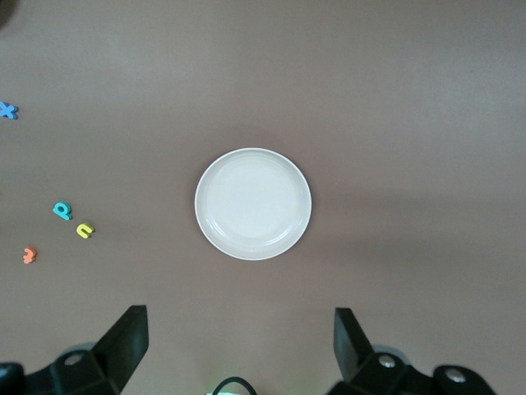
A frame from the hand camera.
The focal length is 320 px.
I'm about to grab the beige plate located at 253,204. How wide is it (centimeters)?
I'd put it at 20.1 centimeters.
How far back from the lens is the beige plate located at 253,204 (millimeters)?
Approximately 563 millimeters.
